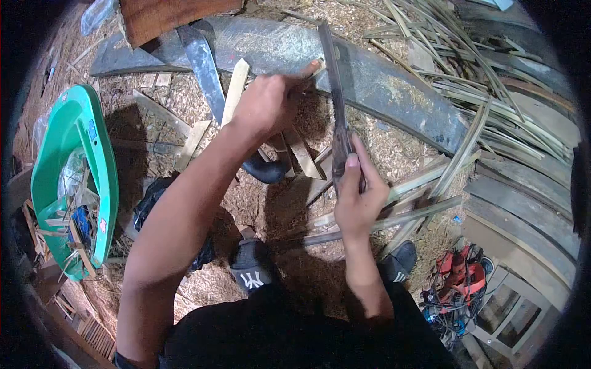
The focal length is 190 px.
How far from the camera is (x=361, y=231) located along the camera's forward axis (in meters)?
0.253

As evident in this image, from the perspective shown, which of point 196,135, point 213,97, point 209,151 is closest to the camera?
point 209,151

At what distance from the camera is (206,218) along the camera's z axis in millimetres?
203

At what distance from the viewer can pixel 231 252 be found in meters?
0.438

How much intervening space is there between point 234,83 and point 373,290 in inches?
16.37

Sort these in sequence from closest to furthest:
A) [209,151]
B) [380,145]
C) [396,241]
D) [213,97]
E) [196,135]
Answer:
[209,151]
[213,97]
[196,135]
[380,145]
[396,241]

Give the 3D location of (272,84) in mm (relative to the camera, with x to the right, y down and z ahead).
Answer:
(-34, -139, 219)

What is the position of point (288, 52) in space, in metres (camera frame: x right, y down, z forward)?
(-0.016, -0.228, 0.251)

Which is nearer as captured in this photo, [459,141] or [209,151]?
[209,151]

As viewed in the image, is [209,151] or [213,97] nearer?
[209,151]

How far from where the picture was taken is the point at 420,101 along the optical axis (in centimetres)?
29.3

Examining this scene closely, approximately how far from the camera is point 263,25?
22.8 cm

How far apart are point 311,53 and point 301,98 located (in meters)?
0.091

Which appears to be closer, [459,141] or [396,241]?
[459,141]

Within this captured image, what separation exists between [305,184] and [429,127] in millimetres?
299

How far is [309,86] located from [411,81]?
207 mm

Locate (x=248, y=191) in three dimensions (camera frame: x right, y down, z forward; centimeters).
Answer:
(-10.6, 0.3, 39.3)

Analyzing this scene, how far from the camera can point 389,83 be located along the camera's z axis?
0.279 metres

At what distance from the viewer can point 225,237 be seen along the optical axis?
421 mm

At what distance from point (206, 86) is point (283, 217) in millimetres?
314

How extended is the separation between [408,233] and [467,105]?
41.4cm

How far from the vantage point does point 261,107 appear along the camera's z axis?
227 millimetres

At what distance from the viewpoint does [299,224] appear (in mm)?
428
